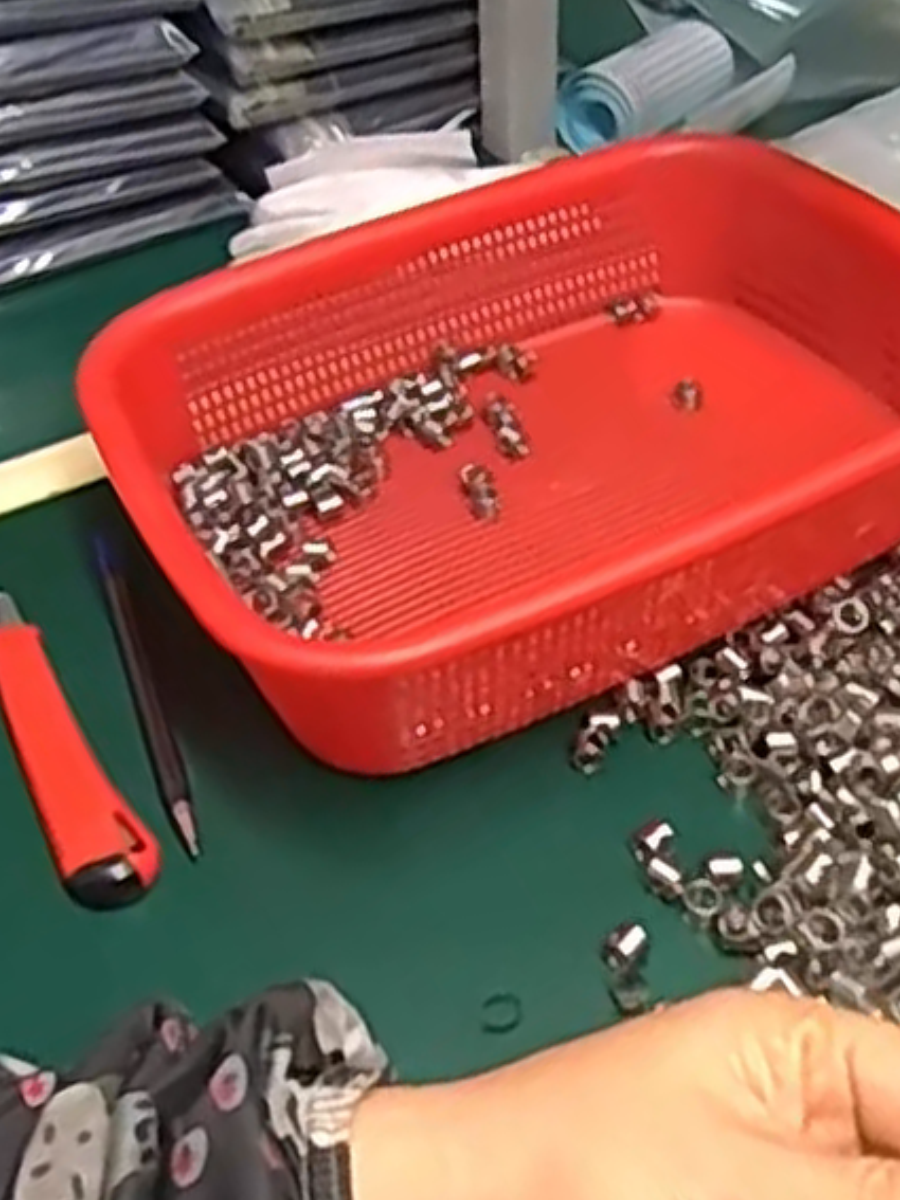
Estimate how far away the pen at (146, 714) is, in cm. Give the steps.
Edges: (102, 536), (196, 862)
True span across the line of sight: about 10.6 cm
Span in the image = sqrt((196 - 102)^2 + (862 - 536)^2) = 339 px
Focal length: about 1390 px
Depth = focal length * true span / span in the image = 1390 * 10.6 / 339 = 43.5 cm
